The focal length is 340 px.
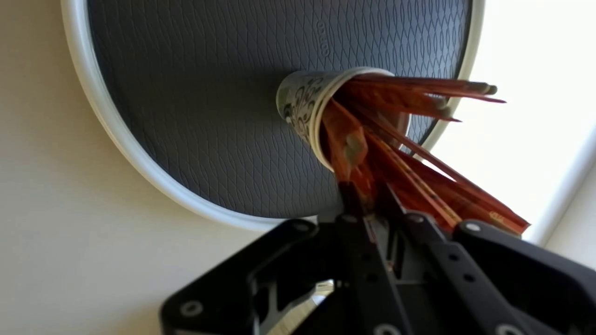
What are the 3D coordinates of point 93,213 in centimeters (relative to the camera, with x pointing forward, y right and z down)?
(34.5, -20.9, 4.5)

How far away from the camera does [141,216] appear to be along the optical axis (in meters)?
0.37

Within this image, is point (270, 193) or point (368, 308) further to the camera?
point (270, 193)

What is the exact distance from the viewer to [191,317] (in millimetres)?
81

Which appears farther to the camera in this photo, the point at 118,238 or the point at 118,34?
the point at 118,238

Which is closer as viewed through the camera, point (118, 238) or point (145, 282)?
point (118, 238)

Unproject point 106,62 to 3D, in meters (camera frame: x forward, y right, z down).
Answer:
(0.288, -0.163, -0.090)

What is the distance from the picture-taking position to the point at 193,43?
31.3cm

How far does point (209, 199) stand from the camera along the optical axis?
1.222 feet

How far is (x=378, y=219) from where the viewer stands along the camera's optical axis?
0.15 meters

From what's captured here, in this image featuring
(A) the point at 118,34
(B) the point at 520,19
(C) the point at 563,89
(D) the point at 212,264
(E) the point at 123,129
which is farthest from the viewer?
(C) the point at 563,89

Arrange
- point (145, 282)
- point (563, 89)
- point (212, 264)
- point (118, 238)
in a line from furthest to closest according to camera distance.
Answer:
1. point (563, 89)
2. point (212, 264)
3. point (145, 282)
4. point (118, 238)

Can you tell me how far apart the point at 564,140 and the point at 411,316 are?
0.76 m

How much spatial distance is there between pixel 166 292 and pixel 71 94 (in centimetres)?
24.7

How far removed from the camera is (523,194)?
2.210 ft

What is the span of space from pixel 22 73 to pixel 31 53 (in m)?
0.02

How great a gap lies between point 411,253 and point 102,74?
291mm

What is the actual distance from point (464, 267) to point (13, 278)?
416mm

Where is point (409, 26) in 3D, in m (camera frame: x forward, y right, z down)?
(0.402, 0.127, -0.168)

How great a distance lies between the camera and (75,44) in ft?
0.90

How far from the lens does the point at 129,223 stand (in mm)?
364

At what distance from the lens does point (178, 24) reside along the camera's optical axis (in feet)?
0.99

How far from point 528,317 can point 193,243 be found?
377 mm
